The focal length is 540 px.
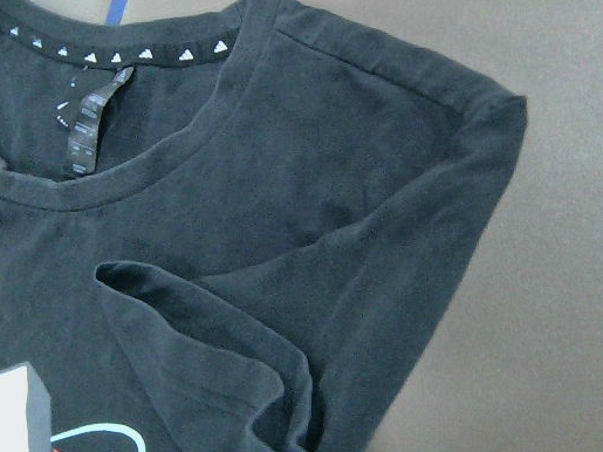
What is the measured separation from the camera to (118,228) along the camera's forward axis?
25.2cm

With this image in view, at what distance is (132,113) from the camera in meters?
0.263

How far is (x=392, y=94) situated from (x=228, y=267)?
100 mm

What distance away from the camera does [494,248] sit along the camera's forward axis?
0.205 meters

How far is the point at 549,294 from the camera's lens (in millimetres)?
197

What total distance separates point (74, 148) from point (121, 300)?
82 millimetres

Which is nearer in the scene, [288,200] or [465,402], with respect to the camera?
[465,402]

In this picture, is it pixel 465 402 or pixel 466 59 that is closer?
pixel 465 402

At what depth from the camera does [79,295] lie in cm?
25.3

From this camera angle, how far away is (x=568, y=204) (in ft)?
0.656

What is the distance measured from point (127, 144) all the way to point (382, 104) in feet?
0.411

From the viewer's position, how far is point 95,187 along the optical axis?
255mm

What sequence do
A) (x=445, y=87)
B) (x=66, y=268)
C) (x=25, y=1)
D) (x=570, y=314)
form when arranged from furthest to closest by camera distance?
(x=25, y=1), (x=66, y=268), (x=445, y=87), (x=570, y=314)

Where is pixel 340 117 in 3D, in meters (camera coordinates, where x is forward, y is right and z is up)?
(0.229, 0.016, 0.046)

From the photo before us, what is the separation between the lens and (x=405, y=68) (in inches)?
8.79

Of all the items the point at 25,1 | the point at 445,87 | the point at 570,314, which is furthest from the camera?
the point at 25,1

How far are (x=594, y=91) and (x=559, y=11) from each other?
0.036m

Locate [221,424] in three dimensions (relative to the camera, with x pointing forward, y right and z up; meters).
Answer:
(0.220, -0.032, -0.081)

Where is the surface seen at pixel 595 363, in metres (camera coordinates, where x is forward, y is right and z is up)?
(0.190, 0.100, -0.047)

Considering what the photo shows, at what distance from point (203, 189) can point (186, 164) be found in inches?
0.57

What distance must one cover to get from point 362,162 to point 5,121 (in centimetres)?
19.9

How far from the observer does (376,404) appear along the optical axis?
204 millimetres

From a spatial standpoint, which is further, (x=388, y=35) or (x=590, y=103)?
(x=388, y=35)
